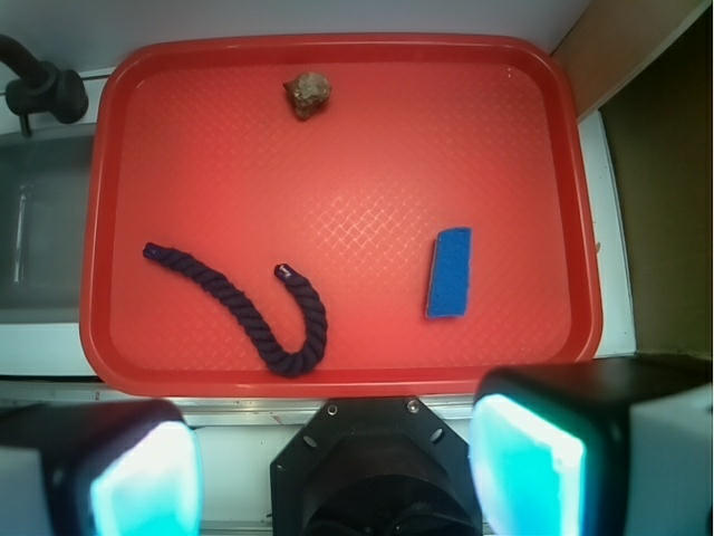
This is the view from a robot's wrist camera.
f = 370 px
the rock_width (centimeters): 3.6
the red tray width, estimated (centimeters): 40.6
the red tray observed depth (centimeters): 28.9
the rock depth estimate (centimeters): 29.2
